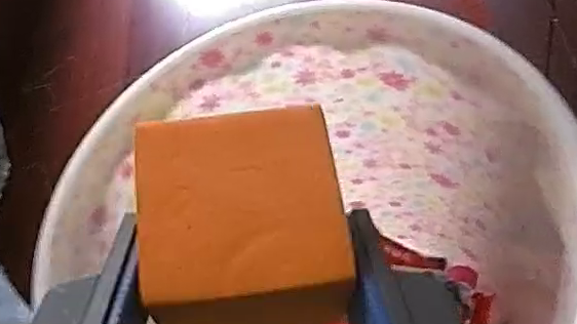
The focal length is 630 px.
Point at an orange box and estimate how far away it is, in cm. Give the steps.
Location: (244, 237)
Edge pixels: (137, 236), (344, 214)
Span in the image = sqrt((344 - 137)**2 + (236 - 214)**2) = 208 px
Real span ~ 3.5 cm
Depth = focal length * real span / span in the image = 630 * 3.5 / 208 = 10.6 cm
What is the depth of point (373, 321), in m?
0.089
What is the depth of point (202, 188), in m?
0.107
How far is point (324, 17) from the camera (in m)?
0.280
